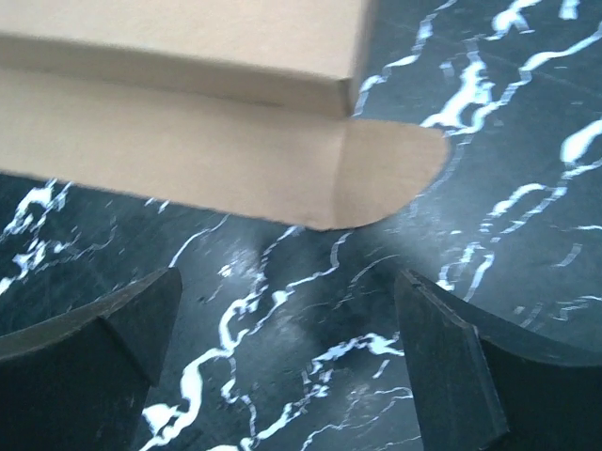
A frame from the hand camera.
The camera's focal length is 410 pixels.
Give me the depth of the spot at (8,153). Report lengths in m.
Around 0.233 meters
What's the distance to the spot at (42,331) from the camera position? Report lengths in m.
Around 0.086 meters
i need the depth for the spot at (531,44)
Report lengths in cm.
Around 19.6 centimeters
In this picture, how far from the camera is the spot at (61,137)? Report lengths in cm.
Around 22.9 centimeters
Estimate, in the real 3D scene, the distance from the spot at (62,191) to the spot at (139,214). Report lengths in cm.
Around 4.8 centimeters
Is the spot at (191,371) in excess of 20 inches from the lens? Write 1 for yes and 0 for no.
0
